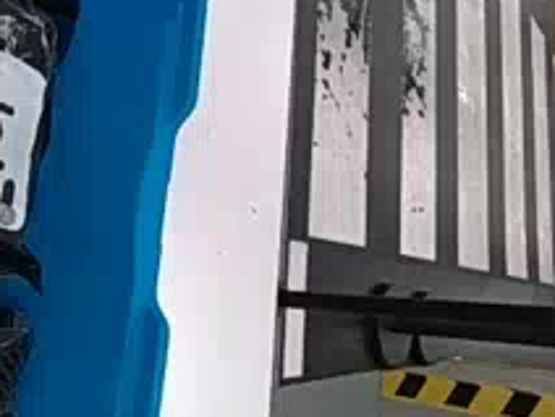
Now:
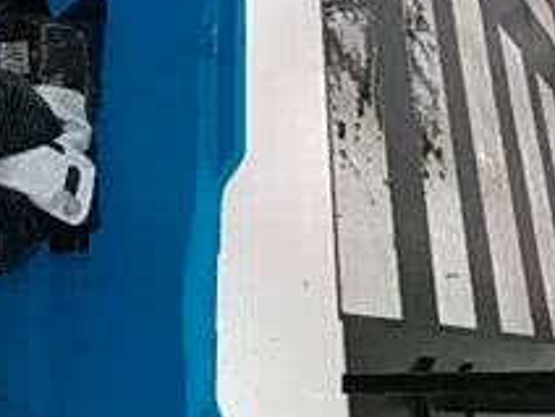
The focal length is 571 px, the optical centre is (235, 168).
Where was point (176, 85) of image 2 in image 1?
[141, 35]
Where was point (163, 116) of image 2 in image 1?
[128, 62]
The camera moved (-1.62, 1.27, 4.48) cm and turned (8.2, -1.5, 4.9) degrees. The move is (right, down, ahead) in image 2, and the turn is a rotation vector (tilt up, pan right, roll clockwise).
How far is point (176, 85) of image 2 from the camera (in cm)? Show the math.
Same point in image 1: (141, 35)
Lens distortion: small
With the camera's turn undone = (141, 35) rotated by (-8.2, 1.5, -4.9) degrees = (151, 127)
Disparity in y = 127 - 85 = 42 px
Pixels from centre = 127 - 168 = -41 px
Depth = (focal length * move down - pixels from centre * move ahead) / disparity = (571 * 1.27 - (-41) * 4.48) / 42 = (725.17 - (-183.68)) / 42 = 908.85 / 42 = 21.6 cm
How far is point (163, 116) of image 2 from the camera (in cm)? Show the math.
Same point in image 1: (128, 62)
Lens distortion: small
With the camera's turn undone = (128, 62) rotated by (-8.2, 1.5, -4.9) degrees = (140, 154)
Disparity in y = 154 - 116 = 38 px
Pixels from centre = 154 - 168 = -14 px
Depth = (focal length * move down - pixels from centre * move ahead) / disparity = (571 * 1.27 - (-14) * 4.48) / 38 = (725.17 - (-62.72)) / 38 = 787.89 / 38 = 20.7 cm
